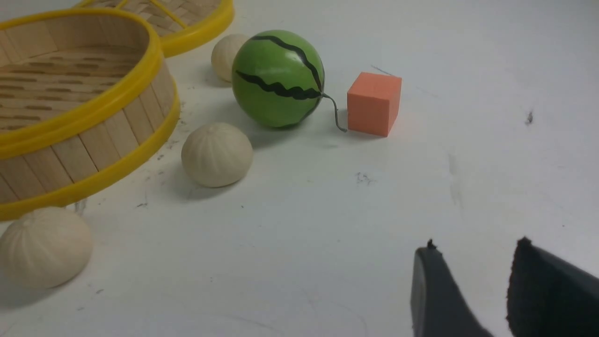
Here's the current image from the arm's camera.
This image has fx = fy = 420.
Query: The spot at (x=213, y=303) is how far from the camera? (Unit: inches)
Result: Estimated at 9.5 inches.
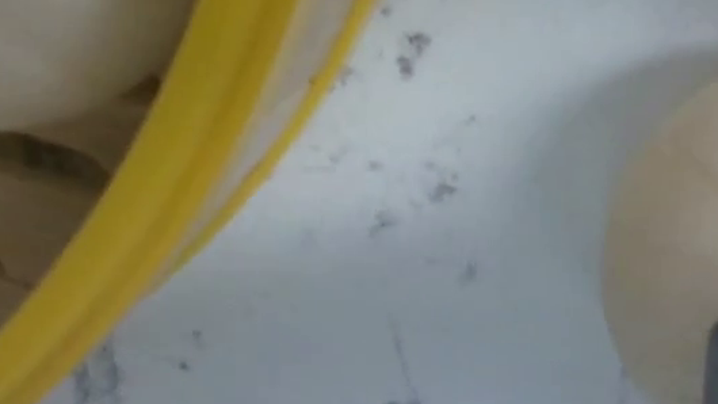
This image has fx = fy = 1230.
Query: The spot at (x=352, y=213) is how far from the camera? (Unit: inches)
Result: Estimated at 7.0 inches.
